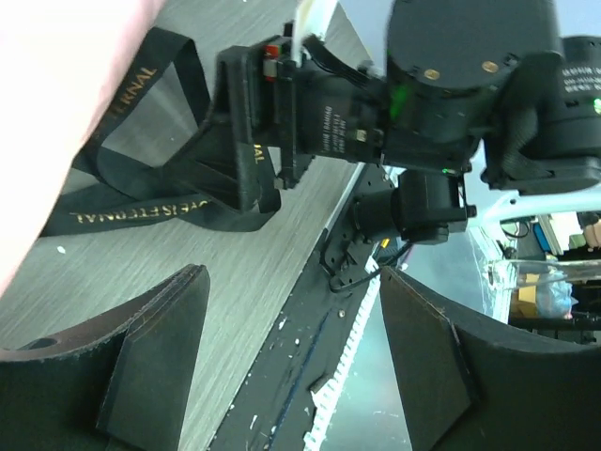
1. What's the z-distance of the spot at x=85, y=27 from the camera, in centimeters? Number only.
21.8
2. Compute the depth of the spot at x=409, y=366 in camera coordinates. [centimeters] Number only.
11.0
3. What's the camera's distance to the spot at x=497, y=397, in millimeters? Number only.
63
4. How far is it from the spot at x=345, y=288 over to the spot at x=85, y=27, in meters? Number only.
0.352
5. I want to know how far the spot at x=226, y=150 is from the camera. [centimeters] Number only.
23.4
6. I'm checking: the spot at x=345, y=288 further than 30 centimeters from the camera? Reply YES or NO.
YES.
